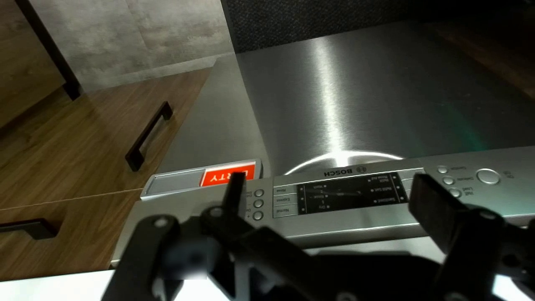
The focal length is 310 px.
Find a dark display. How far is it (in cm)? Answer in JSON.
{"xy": [353, 193], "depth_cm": 35.5}
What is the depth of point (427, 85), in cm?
54.9
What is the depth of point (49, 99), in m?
0.948
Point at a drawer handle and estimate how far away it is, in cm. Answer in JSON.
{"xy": [146, 133], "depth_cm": 60.4}
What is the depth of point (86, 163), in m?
0.619
